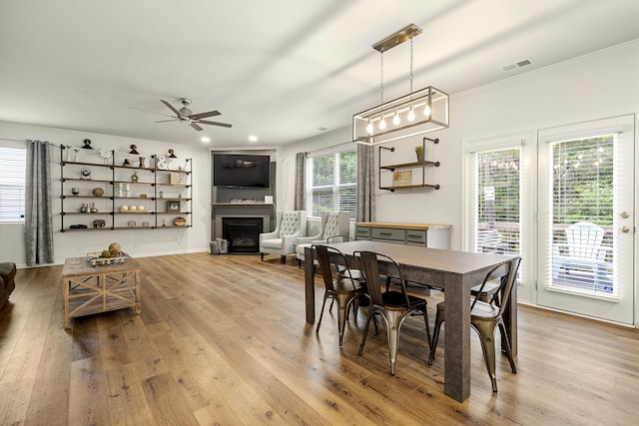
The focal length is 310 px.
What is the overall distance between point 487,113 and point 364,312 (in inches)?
117

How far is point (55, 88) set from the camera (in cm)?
411

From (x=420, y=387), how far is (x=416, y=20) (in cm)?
281

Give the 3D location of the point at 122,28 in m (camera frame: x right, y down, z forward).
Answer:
(-1.76, -1.65, 2.77)

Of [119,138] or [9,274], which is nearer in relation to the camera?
[9,274]

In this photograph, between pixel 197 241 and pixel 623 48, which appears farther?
pixel 197 241

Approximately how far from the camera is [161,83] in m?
3.95

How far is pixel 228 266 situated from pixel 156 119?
2.99m

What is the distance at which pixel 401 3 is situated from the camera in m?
2.40

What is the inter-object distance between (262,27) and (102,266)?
118 inches

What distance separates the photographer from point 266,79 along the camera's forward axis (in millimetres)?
3836

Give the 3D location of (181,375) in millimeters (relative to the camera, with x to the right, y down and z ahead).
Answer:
(-950, 1118, 2129)

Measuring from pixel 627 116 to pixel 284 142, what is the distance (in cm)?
597

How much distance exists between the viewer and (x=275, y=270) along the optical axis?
5.67 meters

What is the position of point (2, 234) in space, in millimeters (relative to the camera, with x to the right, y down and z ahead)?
(-5850, 405, 5719)

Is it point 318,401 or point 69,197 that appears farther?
point 69,197

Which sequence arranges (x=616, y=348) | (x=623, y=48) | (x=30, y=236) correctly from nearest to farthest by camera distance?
(x=616, y=348) < (x=623, y=48) < (x=30, y=236)

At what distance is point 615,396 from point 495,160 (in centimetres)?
277

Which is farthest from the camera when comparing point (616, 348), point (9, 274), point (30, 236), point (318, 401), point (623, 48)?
point (30, 236)

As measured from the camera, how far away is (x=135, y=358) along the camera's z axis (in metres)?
2.37

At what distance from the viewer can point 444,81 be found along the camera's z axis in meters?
3.87

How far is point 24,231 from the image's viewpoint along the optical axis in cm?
587

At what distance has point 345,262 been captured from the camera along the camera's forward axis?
2.64 meters
